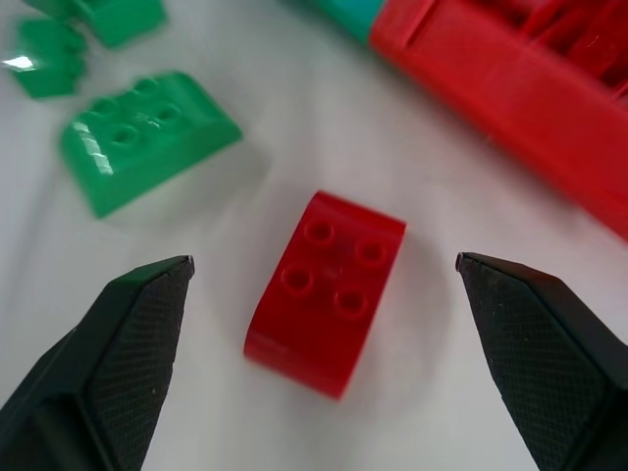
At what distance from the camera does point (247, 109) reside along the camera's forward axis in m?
0.164

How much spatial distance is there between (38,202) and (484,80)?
168 mm

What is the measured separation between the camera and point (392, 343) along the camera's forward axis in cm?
12.0

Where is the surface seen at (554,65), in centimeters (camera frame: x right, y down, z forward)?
(7.8, -5.3, 12.1)

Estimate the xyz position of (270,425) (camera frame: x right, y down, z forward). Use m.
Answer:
(-0.011, 0.055, 0.110)

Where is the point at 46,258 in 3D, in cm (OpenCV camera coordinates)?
(-9.2, 0.9, 13.5)

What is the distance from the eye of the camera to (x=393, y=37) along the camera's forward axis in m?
0.141

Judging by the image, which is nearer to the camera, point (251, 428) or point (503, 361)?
point (503, 361)

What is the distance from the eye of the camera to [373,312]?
0.355 ft

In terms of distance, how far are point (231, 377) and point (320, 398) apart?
0.089ft

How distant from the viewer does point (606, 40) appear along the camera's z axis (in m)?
0.136

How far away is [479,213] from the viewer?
0.141 meters

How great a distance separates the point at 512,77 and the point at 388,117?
4.8 cm

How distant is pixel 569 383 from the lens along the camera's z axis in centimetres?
6.2

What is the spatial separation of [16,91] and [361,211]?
15.9 centimetres

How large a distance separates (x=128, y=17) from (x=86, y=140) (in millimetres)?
71

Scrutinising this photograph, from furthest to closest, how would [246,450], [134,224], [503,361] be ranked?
[134,224] > [246,450] > [503,361]

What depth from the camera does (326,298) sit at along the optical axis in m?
0.110

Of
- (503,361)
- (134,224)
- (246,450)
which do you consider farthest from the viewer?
(134,224)

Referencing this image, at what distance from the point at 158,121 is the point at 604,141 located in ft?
0.481

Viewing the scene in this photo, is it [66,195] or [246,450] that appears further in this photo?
[66,195]

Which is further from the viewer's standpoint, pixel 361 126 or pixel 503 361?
pixel 361 126

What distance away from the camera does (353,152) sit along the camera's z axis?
0.153 metres
